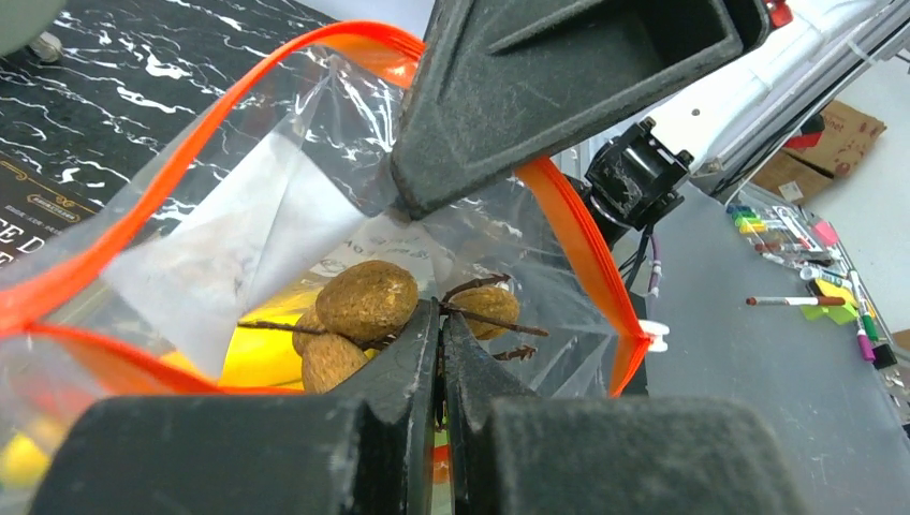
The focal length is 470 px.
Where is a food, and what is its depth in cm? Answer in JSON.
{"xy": [333, 356], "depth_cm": 12.5}
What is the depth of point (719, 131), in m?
0.401
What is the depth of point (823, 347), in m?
0.603
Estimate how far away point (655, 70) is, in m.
0.106
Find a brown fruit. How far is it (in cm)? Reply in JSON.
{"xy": [368, 299], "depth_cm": 12.6}
